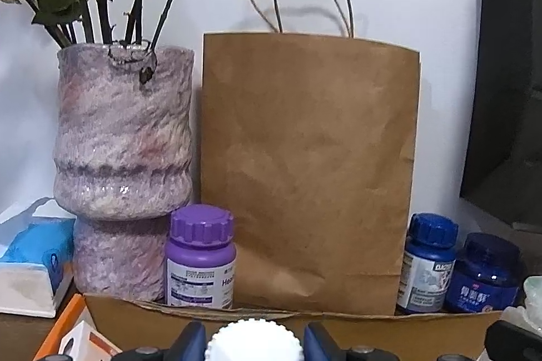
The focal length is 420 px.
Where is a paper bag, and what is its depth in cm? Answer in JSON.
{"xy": [307, 121], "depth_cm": 34.9}
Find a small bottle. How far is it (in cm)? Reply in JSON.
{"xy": [430, 254], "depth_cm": 39.2}
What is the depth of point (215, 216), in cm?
34.4
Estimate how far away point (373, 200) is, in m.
0.363
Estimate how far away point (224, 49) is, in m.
0.350
